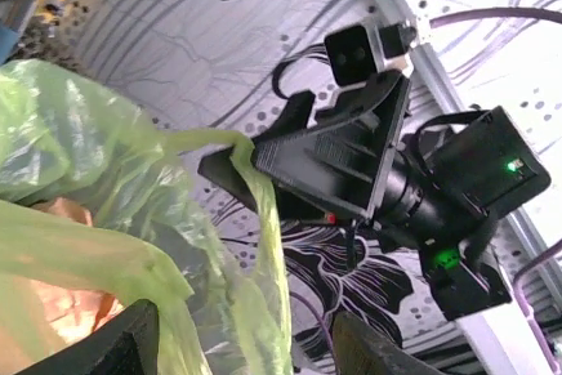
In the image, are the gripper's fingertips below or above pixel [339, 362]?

above

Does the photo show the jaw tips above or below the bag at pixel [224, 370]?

above

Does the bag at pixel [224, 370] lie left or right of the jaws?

left

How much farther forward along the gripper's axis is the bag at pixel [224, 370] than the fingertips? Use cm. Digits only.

6.6

